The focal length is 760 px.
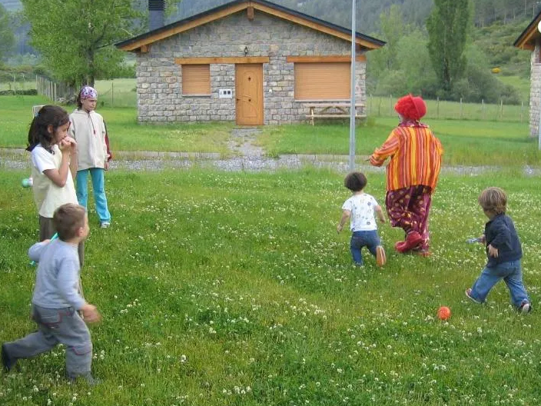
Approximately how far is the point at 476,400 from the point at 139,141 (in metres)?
20.7

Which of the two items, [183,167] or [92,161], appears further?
[183,167]

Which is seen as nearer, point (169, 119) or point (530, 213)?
point (530, 213)

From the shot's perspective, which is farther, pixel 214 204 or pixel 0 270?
pixel 214 204

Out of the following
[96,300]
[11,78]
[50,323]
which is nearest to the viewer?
[50,323]

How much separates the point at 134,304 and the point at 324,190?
899cm

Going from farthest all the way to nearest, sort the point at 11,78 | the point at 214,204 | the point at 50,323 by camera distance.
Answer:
the point at 11,78
the point at 214,204
the point at 50,323

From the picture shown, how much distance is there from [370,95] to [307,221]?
60357 mm

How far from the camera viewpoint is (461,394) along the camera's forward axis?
554cm

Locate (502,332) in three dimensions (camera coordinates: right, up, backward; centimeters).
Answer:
(209, -117, -692)

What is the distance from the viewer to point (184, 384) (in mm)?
5528

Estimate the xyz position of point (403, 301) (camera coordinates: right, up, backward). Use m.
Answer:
(1.34, -0.99, -7.69)

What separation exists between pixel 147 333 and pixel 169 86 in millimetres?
27104

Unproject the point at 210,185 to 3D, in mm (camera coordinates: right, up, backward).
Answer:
(-1227, 353, -15321)

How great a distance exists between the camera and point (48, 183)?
7055mm

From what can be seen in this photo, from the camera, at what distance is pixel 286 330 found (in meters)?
6.68

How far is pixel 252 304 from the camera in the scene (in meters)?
7.24

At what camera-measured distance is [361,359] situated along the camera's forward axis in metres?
6.12

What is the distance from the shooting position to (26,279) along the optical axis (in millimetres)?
7615

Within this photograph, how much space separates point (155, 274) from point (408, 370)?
3.14 meters

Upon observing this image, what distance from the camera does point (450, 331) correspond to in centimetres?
687

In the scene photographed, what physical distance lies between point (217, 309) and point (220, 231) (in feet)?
10.9

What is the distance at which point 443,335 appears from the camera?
6.71m
